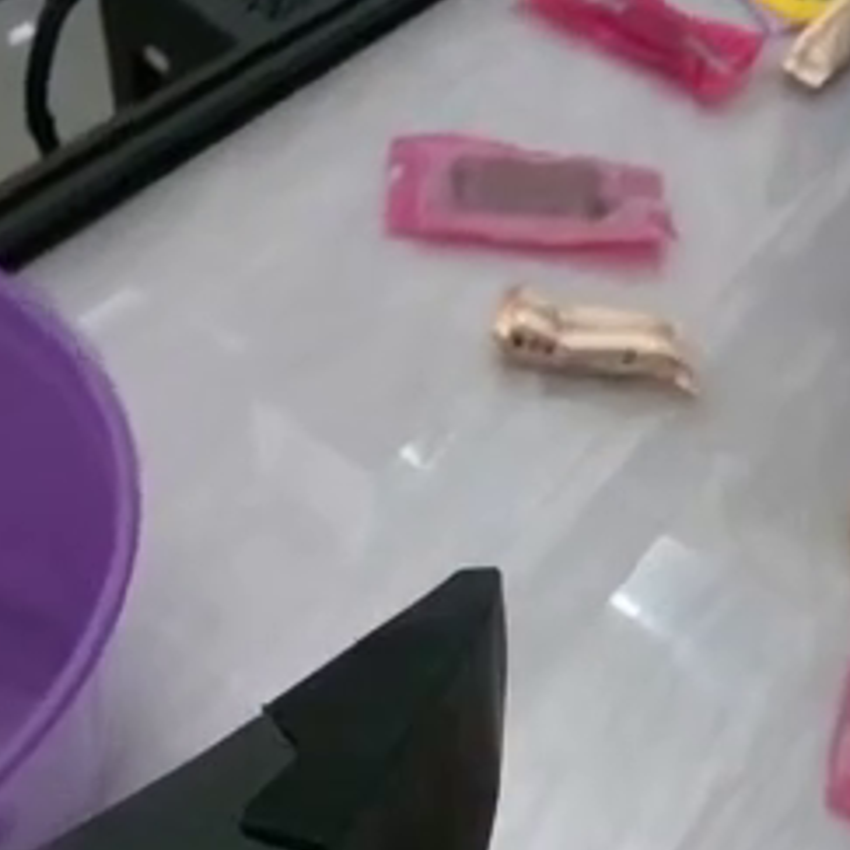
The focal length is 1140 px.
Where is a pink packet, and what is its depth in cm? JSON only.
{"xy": [484, 190], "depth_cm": 44.1}
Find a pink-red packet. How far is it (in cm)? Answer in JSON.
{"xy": [701, 50], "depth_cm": 52.8}
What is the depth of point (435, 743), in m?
0.08
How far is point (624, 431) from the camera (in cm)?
39.3
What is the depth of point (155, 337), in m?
0.37
